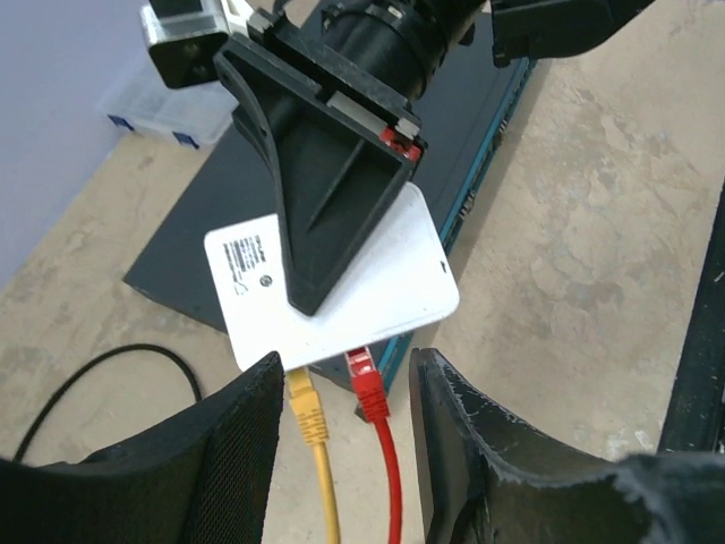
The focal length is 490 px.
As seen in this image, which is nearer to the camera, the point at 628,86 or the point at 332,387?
the point at 332,387

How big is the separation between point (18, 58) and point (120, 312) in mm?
304

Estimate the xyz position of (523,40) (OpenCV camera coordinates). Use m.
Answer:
(0.083, -0.119, 0.247)

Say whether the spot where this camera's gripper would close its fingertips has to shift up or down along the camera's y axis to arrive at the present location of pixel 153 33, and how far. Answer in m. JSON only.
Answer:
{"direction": "up", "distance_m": 0.141}

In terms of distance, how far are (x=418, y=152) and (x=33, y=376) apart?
0.51m

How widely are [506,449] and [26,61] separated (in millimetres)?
681

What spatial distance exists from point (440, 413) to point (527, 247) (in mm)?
386

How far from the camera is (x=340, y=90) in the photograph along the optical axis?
0.720 feet

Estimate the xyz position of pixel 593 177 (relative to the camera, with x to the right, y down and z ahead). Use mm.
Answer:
(226, -92, 467)

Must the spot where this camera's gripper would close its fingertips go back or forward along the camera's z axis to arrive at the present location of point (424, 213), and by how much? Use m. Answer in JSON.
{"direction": "forward", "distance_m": 0.079}

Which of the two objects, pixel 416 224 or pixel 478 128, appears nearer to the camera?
pixel 416 224

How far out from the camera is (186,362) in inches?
19.09

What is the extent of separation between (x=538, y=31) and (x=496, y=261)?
24.2 centimetres

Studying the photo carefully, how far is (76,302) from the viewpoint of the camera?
0.56m

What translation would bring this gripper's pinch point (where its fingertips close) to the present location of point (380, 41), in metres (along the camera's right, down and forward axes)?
(0.011, -0.136, 0.085)

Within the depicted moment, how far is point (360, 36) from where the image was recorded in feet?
0.77

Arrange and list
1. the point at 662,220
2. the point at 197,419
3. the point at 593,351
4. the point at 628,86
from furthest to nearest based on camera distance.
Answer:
the point at 628,86
the point at 662,220
the point at 593,351
the point at 197,419

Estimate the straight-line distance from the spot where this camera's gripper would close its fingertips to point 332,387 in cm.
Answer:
29.8

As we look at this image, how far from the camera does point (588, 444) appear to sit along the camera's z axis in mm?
362

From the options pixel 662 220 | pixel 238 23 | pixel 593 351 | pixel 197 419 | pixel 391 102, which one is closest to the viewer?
pixel 197 419

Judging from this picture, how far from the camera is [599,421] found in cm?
36.8

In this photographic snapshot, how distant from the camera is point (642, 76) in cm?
50.7

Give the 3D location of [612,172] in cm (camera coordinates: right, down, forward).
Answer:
(24.4, -9.7, 46.4)

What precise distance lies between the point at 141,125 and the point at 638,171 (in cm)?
57.5

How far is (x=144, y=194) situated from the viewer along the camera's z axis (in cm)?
61.1

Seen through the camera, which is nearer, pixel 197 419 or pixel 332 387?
pixel 197 419

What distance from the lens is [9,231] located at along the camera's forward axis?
592 millimetres
